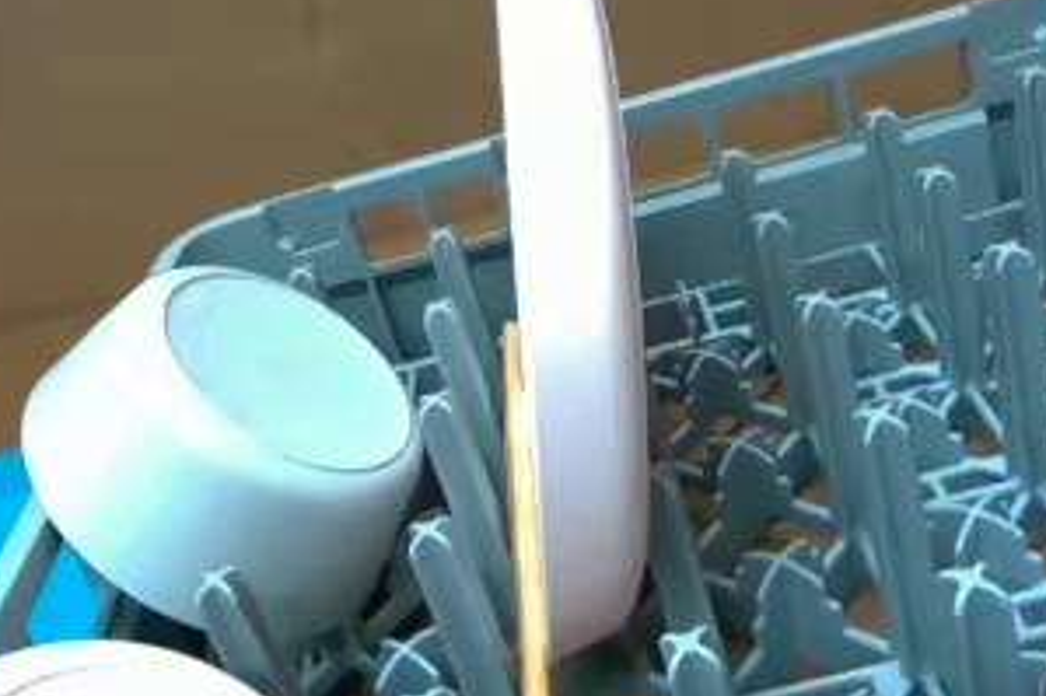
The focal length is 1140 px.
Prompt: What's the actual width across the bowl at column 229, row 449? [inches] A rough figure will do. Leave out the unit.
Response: 4

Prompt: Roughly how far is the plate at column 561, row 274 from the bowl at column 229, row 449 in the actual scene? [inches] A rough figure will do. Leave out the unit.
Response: 5

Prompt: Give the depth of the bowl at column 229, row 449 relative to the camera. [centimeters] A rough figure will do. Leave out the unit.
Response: 29

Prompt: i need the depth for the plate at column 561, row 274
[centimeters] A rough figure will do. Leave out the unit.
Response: 20

